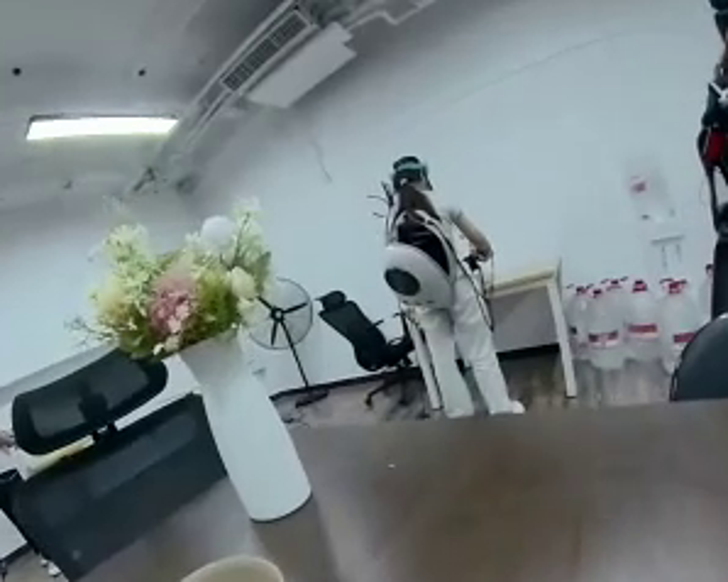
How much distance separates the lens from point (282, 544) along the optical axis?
0.316 metres

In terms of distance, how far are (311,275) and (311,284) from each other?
9.9cm

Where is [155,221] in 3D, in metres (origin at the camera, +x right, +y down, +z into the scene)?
(-2.152, -0.882, 3.738)

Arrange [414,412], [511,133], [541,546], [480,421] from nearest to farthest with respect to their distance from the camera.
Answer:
1. [541,546]
2. [480,421]
3. [414,412]
4. [511,133]

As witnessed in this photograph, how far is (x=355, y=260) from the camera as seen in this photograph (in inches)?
141.54

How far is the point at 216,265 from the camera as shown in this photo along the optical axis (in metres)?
0.378

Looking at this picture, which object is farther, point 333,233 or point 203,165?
point 203,165

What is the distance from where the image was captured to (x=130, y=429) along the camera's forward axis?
2.235 ft

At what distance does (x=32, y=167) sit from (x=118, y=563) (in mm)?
3639

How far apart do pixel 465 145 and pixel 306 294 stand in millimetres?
1948

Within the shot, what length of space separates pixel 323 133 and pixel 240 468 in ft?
11.738

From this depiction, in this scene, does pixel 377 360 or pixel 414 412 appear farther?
pixel 377 360

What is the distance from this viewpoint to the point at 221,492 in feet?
1.588

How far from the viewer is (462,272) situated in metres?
1.980

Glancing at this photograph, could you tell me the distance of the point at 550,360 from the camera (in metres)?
2.765

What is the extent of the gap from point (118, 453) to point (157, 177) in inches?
145.02

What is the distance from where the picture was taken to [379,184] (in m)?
3.399

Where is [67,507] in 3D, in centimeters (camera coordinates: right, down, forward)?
(-57.6, 38.8, 47.9)

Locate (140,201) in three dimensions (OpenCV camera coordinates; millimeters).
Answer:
(-2269, -1107, 3661)

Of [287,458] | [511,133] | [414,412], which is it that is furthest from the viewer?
[511,133]

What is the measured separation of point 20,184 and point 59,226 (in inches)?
21.66

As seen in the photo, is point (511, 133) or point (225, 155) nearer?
point (511, 133)

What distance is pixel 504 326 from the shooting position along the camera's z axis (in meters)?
3.079
